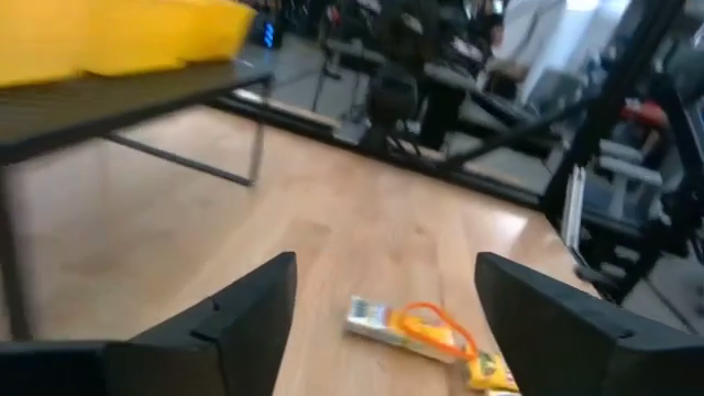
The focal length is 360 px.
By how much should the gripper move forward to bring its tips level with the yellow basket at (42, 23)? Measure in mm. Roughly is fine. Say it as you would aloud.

One hundred nine millimetres

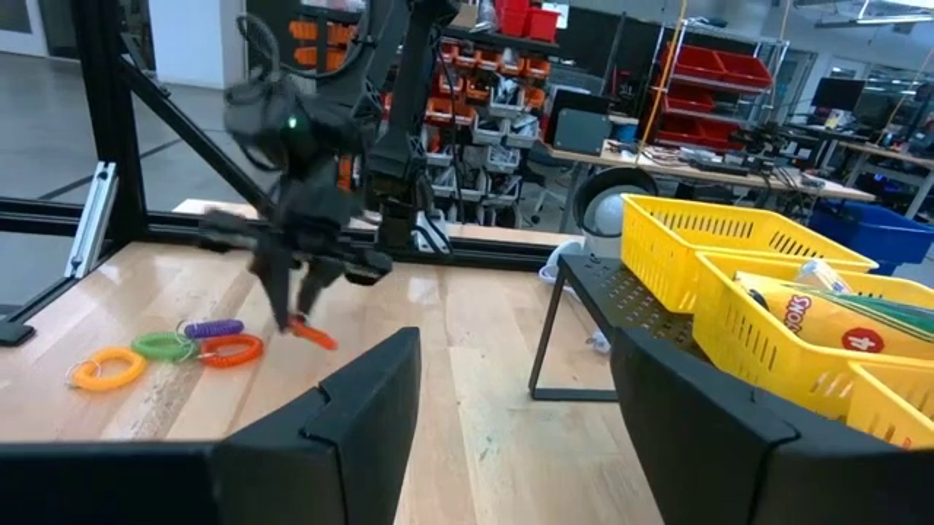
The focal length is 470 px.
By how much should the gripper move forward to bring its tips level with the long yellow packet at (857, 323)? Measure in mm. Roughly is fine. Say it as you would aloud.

One hundred three millimetres

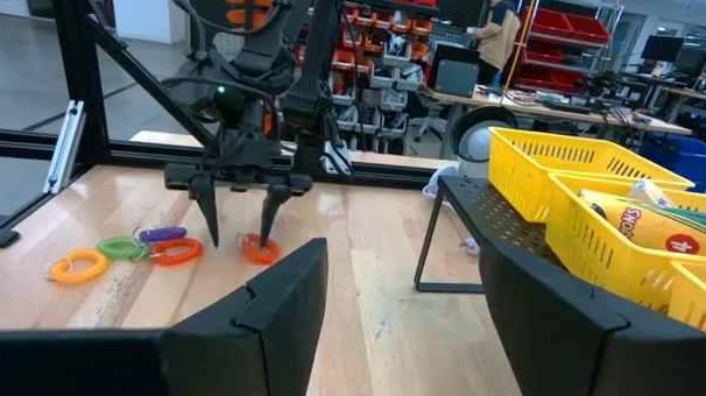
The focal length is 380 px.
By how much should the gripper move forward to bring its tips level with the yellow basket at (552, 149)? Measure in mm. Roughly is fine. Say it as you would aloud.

Three hundred two millimetres

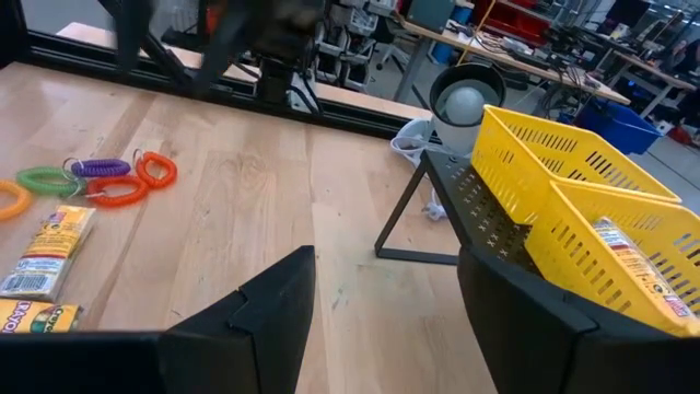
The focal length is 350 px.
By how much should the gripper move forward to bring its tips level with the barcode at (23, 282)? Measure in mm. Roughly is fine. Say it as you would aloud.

One hundred thirty millimetres

